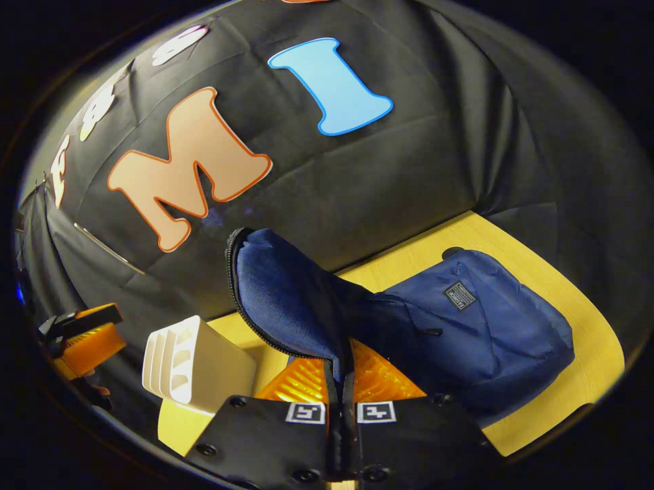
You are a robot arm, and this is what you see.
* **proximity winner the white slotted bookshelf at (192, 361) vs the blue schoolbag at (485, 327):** blue schoolbag
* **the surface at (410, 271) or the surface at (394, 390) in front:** surface at (394, 390)
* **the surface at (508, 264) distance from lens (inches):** 12.1
